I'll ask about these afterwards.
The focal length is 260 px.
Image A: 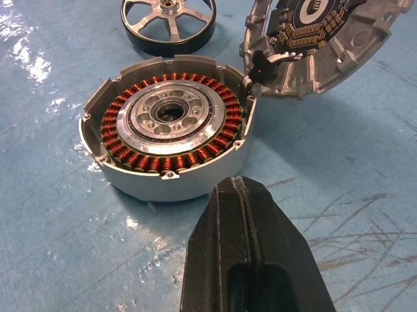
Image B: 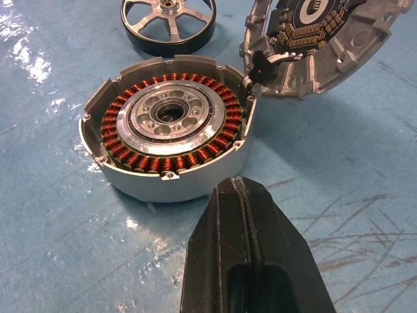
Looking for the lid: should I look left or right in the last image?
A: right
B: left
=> A
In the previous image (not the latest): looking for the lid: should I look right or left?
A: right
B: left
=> A
